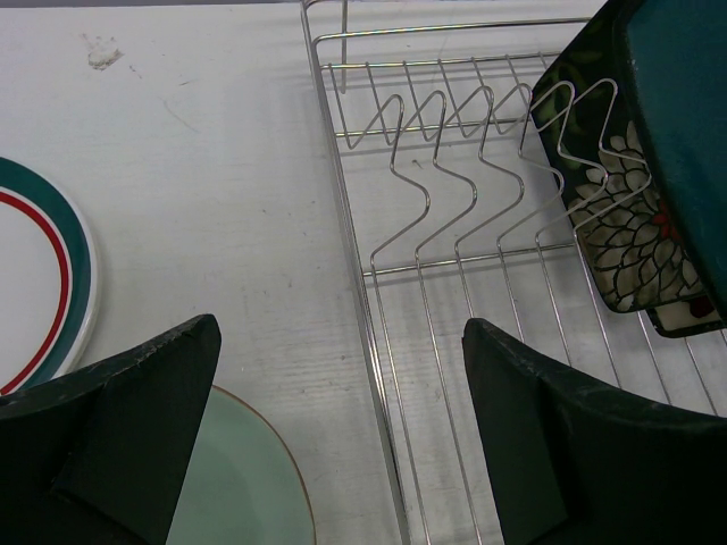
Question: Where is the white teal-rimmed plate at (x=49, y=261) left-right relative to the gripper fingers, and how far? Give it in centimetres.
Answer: left: 19.5 cm

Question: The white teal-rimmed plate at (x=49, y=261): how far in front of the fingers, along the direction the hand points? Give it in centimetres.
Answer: 10.7 cm

